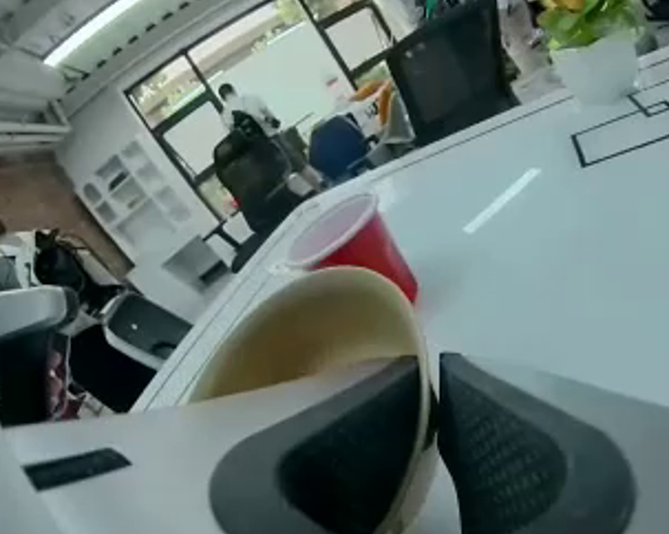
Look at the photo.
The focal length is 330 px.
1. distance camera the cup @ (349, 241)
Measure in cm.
Estimated at 20 cm.
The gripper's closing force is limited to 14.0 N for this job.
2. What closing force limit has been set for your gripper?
The closing force limit is 14.0 N.
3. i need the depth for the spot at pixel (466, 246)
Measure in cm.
It's about 24 cm away.
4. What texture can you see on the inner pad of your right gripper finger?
It has a pattern of small raised dots or bumps.
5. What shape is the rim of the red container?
Round
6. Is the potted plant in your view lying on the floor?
No, it isn't.
